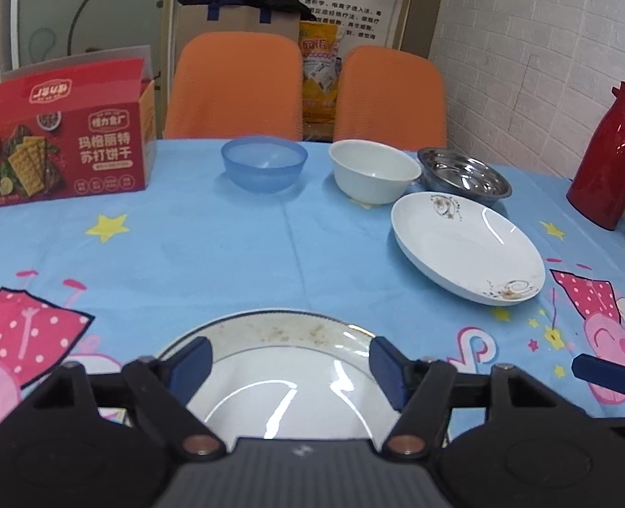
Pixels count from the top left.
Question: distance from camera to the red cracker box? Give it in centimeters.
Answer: Its depth is about 30.8 centimetres.

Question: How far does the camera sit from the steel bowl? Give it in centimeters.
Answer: The camera is 48.5 centimetres from the steel bowl.

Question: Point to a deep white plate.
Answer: (466,246)

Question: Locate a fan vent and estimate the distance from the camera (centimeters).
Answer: I can't answer that: there isn't a fan vent in the photo.

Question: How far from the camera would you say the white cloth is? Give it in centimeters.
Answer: I can't answer that: there isn't a white cloth in the photo.

